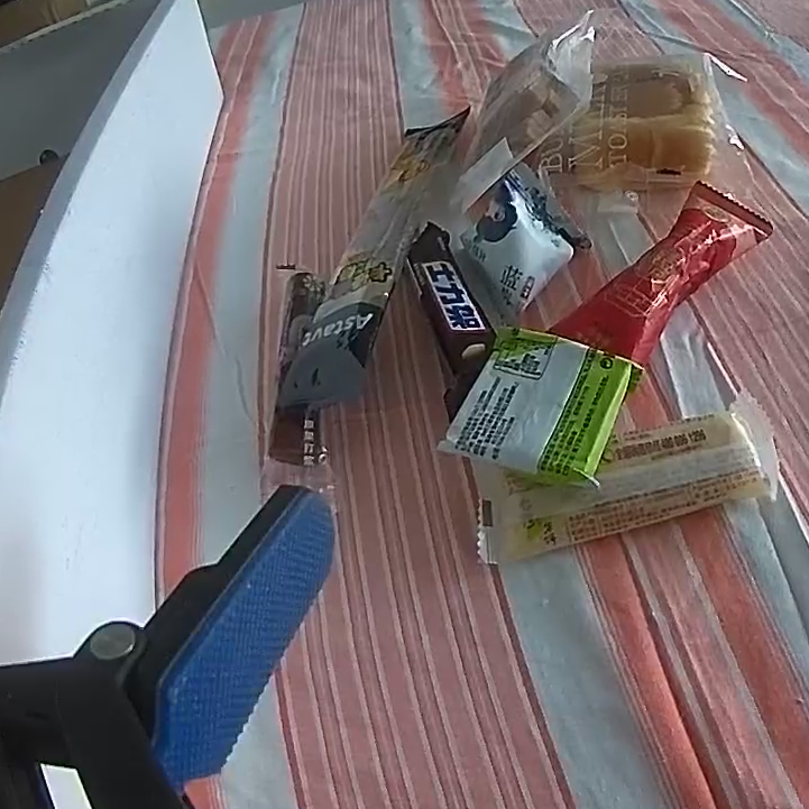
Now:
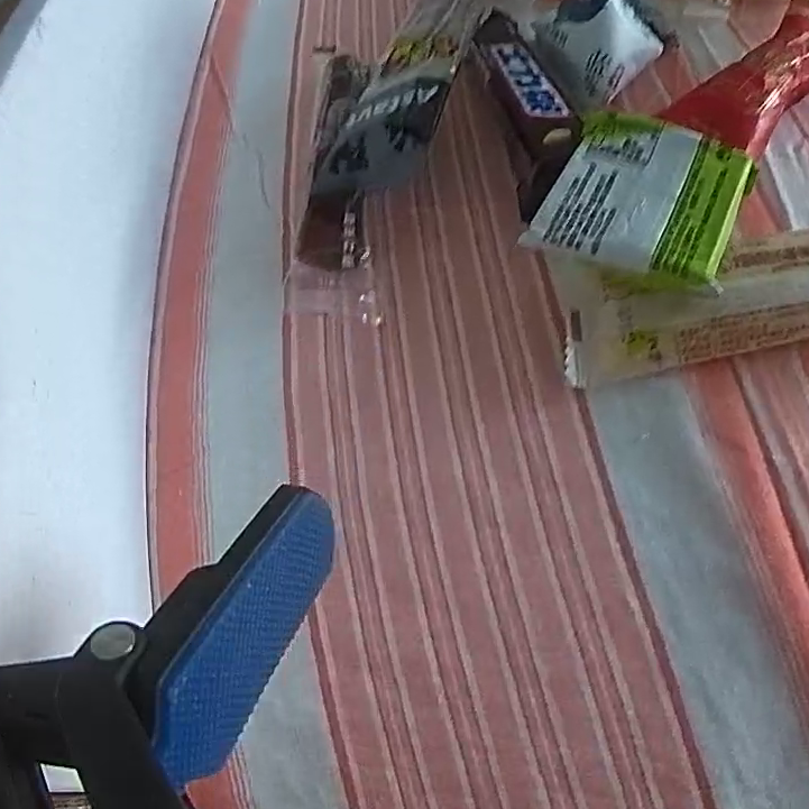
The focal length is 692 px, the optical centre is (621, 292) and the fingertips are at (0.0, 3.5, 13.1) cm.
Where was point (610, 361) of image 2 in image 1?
[515, 543]
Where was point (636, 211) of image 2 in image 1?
[530, 420]
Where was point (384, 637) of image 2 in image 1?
[343, 755]
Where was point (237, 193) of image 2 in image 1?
[220, 394]
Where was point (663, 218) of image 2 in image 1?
[551, 424]
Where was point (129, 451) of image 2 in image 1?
[143, 605]
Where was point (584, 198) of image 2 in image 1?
[488, 409]
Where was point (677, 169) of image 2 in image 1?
[566, 379]
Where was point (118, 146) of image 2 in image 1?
[122, 347]
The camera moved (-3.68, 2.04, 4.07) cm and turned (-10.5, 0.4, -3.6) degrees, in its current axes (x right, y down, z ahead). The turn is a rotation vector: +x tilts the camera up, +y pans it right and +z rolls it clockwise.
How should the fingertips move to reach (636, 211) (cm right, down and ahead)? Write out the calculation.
Same point in image 1: (530, 420)
Lens distortion: small
Corrected for the turn = (530, 420) rotated by (10.5, -0.4, 3.6) degrees = (523, 286)
Parallax in x = 523 - 636 = -113 px
Pixels from centre = 523 - 621 = -98 px
Depth = (focal length * move right - pixels from centre * move ahead) / parallax = (692 * (-3.68) - (-98) * 4.07) / (-113) = (-2546.56 - (-398.86)) / (-113) = -2147.7 / (-113) = 19.0 cm
Right of the camera = (x - centre x) * depth / focal length = (636 - 621) * 19.0 / 692 = 0.4 cm
Down from the camera = (y - centre y) * depth / focal length = (211 - 292) * 19.0 / 692 = -2.2 cm
From the fingertips = (right, down, depth) - fingertips = (0.4, -2.2, 19.0) - (0.0, 3.5, 13.1) = (0.4, -5.7, 5.9) cm
Between the fingers? no
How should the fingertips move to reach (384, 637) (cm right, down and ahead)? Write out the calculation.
Same point in image 1: (343, 755)
Lens distortion: too large to triangulate
Depth ~ 14.3 cm
Right of the camera ~ -5.7 cm
Down from the camera ~ 8.2 cm
From the fingertips = (right, down, depth) - fingertips = (-5.7, 8.2, 14.3) - (0.0, 3.5, 13.1) = (-5.7, 4.7, 1.2) cm
Between the fingers? no
